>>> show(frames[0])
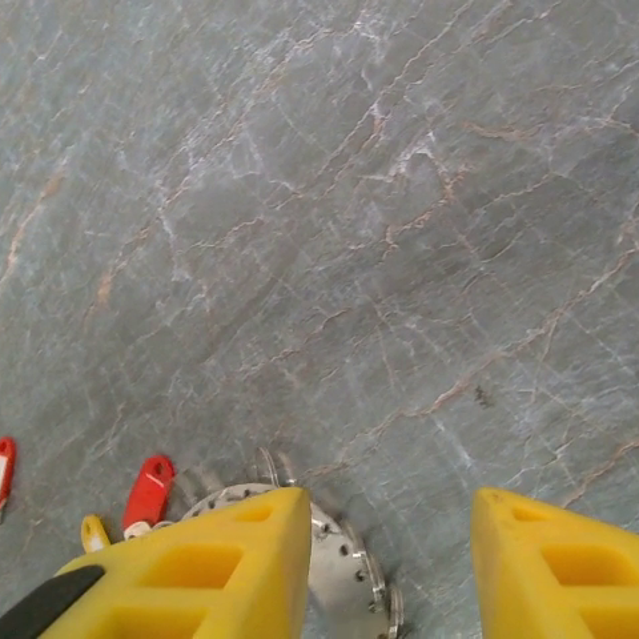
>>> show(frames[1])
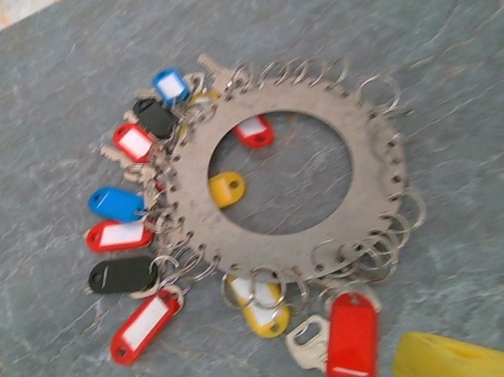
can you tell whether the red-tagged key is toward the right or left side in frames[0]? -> Left.
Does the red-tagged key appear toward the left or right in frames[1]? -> Right.
